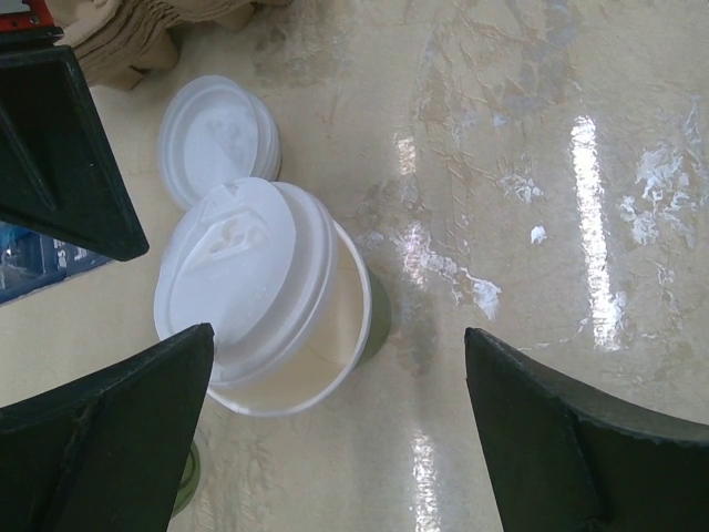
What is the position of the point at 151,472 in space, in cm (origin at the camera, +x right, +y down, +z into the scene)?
(-5.1, 4.9, 10.4)

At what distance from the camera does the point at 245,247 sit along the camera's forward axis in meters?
0.159

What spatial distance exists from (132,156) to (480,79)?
27.5 centimetres

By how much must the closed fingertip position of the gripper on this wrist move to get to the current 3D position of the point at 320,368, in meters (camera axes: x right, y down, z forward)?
(-0.007, 0.012, 0.012)

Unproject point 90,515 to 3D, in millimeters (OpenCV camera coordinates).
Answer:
(-51, 46, 81)

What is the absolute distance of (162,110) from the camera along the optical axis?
34.7 cm

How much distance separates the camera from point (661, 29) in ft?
0.836

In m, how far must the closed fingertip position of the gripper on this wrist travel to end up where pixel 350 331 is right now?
0.013

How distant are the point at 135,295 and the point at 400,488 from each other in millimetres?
237

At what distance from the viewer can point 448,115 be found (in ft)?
0.927

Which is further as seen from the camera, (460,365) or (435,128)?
(435,128)

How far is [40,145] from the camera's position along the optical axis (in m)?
0.140

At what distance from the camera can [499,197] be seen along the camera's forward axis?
0.873ft

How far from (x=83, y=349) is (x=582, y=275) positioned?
36.1 cm

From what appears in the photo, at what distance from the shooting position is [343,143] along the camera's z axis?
0.300 m

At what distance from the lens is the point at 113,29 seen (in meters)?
0.282

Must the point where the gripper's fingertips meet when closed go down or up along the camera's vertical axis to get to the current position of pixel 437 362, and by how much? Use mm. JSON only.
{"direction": "down", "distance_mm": 32}

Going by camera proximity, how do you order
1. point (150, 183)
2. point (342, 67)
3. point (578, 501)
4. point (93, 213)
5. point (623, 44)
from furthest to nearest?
point (150, 183) → point (342, 67) → point (623, 44) → point (93, 213) → point (578, 501)

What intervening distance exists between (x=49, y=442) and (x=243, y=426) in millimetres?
236

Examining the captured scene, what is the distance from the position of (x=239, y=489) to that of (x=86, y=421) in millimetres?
238

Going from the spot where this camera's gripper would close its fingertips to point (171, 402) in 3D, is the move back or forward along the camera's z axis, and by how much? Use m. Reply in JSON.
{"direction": "back", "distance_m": 0.033}

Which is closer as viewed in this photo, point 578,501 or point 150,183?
point 578,501

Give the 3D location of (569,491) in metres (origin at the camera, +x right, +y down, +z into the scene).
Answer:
(0.038, 0.040, 0.077)

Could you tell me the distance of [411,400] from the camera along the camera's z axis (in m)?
0.263

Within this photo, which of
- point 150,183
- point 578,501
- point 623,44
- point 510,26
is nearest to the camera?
point 578,501

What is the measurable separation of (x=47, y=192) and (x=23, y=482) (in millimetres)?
115
